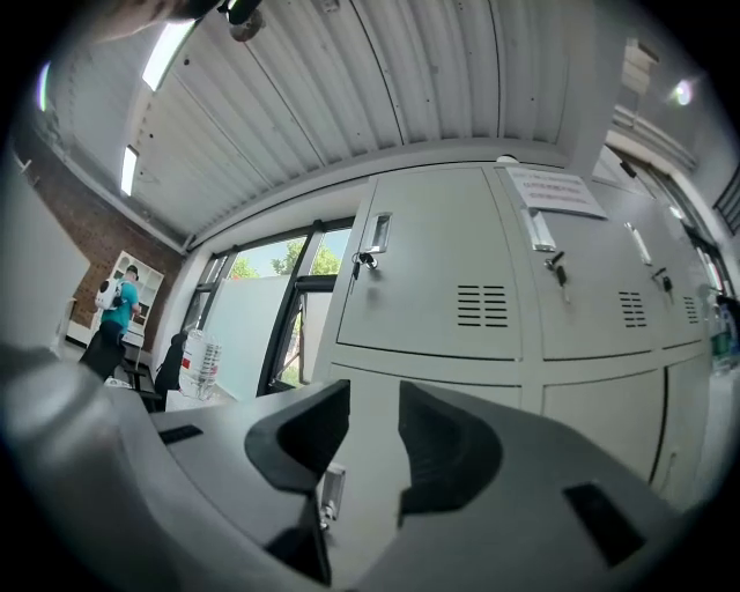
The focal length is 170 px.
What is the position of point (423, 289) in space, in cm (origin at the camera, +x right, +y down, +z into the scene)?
(7.4, -1.0, 25.2)

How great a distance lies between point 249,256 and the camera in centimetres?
204.6

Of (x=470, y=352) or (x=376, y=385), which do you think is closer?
(x=470, y=352)

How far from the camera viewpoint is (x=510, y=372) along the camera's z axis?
0.555 feet

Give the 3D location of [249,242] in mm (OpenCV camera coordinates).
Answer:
(-1770, -773, 2119)

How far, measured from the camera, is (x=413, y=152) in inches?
39.88

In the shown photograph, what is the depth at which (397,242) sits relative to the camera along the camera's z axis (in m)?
0.304

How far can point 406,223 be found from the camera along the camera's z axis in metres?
0.315

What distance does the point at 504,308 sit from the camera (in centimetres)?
20.1

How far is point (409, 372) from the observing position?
0.211 m

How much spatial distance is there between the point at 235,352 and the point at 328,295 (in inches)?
46.55

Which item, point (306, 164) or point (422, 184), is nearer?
point (422, 184)

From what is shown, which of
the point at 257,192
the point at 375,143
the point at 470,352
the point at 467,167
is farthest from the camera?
the point at 257,192

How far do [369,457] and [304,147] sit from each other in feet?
6.226

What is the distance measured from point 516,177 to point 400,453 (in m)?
0.547

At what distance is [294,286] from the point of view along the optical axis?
4.398ft

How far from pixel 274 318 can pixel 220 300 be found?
1325 mm
